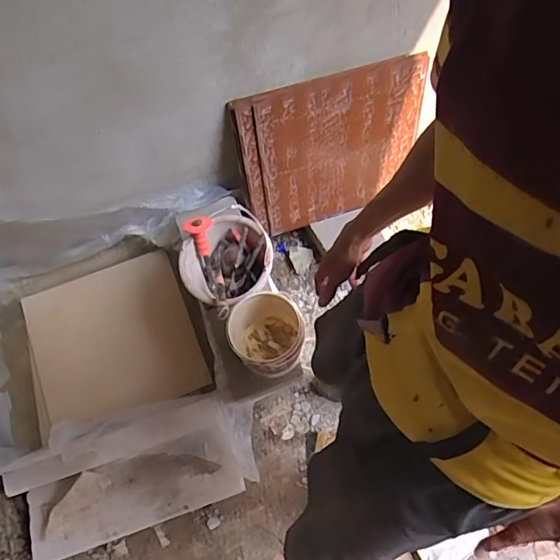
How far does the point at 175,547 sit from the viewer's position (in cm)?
148.8

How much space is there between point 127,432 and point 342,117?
1094mm

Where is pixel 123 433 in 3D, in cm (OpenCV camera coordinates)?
(-43.9, 43.0, 136.8)

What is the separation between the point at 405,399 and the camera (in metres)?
0.60

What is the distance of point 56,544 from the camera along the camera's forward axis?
4.736 ft

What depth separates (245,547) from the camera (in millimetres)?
1483

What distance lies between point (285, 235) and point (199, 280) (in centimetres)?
54.0

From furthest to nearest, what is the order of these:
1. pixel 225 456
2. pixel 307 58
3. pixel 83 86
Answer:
pixel 225 456 > pixel 307 58 > pixel 83 86

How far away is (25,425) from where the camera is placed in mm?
1622

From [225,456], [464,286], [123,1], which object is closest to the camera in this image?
[464,286]

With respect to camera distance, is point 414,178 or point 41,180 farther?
point 41,180

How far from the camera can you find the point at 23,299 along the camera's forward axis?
1730mm

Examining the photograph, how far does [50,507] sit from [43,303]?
0.68 metres

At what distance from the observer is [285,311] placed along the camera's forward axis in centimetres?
143.1

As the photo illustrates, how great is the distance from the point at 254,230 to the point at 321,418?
0.65 meters

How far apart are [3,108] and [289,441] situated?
4.000 feet

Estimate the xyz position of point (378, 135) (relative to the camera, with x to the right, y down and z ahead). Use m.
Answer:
(0.308, -0.451, 1.526)

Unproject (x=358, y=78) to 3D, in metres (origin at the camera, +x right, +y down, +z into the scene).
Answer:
(0.217, -0.560, 1.357)

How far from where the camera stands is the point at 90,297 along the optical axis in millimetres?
1785

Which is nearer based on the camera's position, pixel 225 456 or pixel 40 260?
pixel 225 456

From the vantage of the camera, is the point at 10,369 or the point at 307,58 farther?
the point at 10,369

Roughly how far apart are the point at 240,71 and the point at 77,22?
0.39 m

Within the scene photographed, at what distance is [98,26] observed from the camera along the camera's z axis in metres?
1.02
